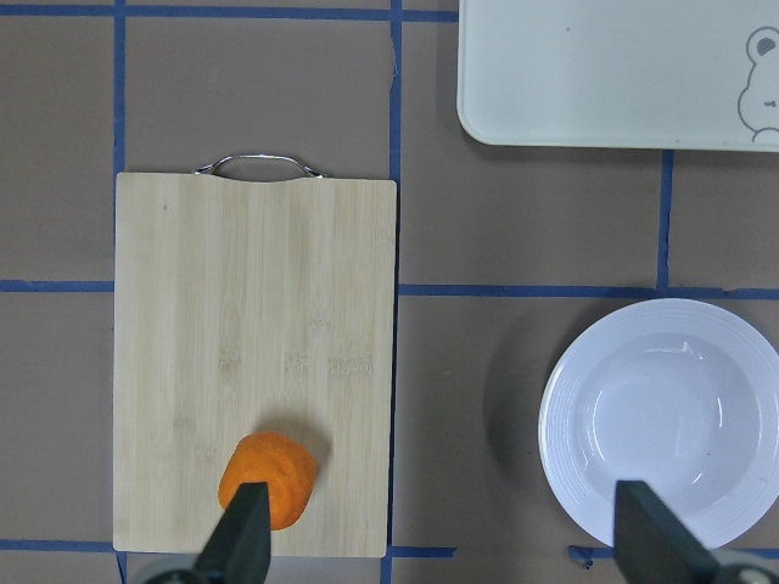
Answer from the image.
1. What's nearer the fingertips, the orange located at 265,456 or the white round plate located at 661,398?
The orange
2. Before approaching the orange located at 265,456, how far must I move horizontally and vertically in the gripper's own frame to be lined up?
Left by 114 mm / down by 102 mm
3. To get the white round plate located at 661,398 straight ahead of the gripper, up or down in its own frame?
Down
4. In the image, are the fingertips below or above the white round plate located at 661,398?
Below
